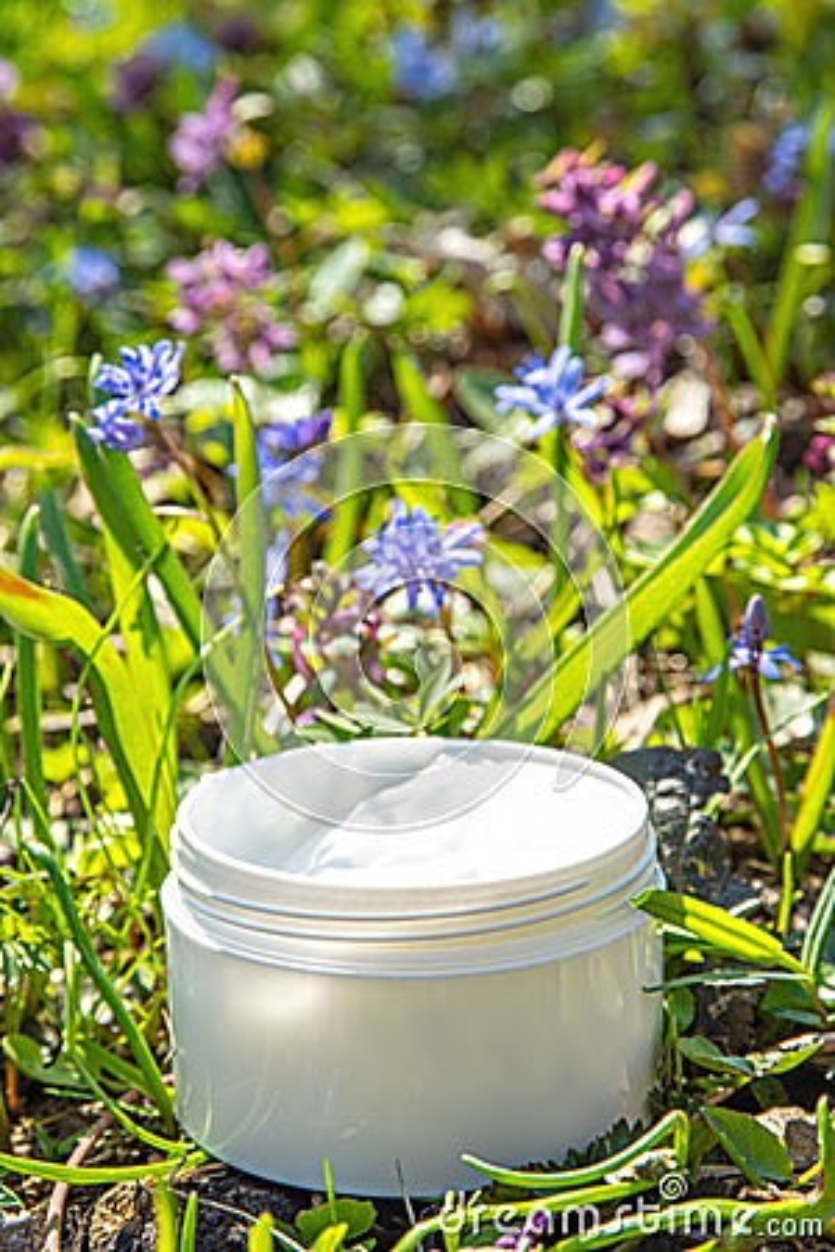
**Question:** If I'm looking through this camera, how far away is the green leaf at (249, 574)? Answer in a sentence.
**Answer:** The distance between the camera and the green leaf at (249, 574) comes out to 541 millimeters.

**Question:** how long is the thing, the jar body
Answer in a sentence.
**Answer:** The maximum extent of the jar body is roughly 73 millimeters.

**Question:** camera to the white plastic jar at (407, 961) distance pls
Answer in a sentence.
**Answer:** From the viewpoint of this photo, the white plastic jar at (407, 961) is 456 millimeters away.

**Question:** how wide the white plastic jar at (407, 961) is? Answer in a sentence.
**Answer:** The white plastic jar at (407, 961) is roughly 74 millimeters across.

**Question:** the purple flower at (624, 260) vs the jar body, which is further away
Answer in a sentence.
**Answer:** Of the two, the purple flower at (624, 260) and the jar body, the farther is the purple flower.

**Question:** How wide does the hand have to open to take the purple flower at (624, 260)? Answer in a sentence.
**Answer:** To fit around the purple flower at (624, 260), the fingers should spread 30 millimeters.

